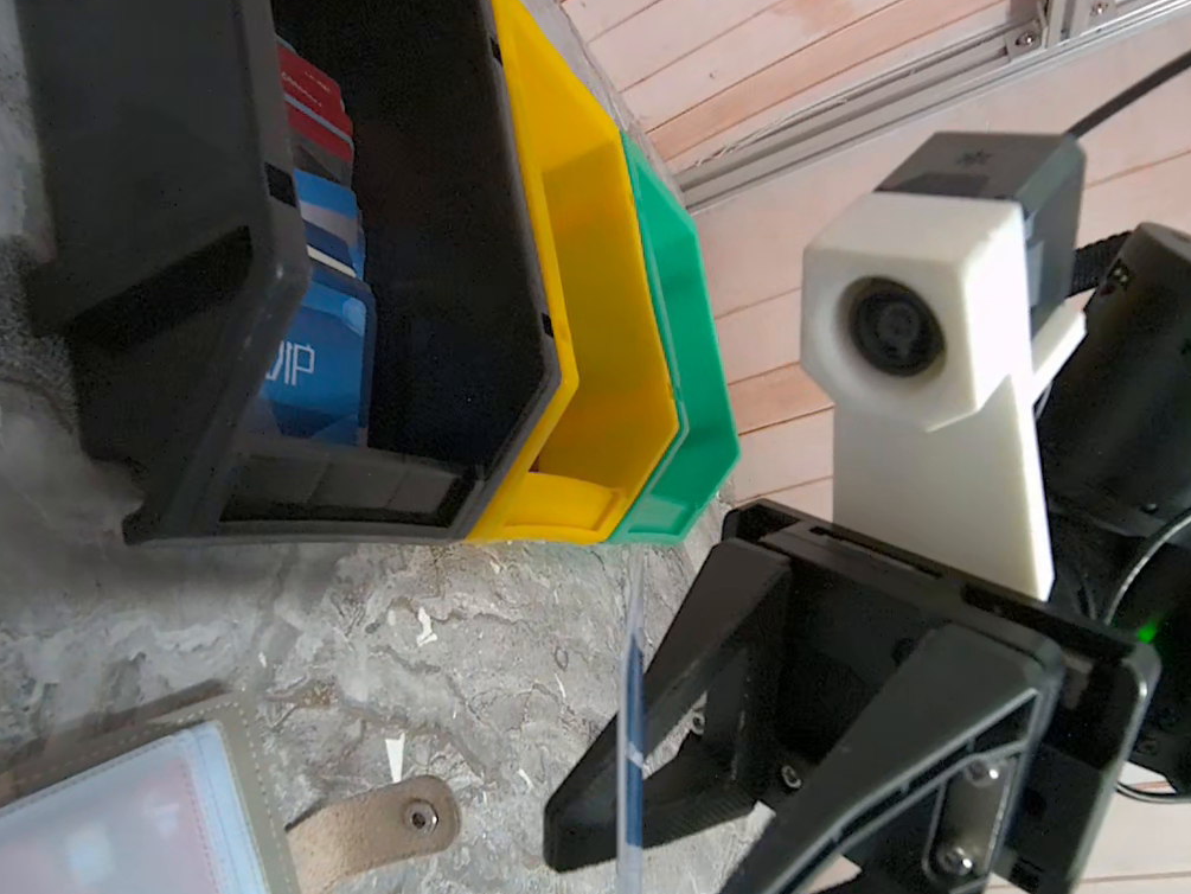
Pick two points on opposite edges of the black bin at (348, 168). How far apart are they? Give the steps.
Physical size ~ 13.3 cm
Edges: (52, 213), (514, 143)
Size in pixels = sqrt((514 - 52)**2 + (213 - 143)**2) = 467 px
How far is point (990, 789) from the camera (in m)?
0.156
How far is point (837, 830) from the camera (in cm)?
13.9
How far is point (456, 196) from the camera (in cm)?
27.0
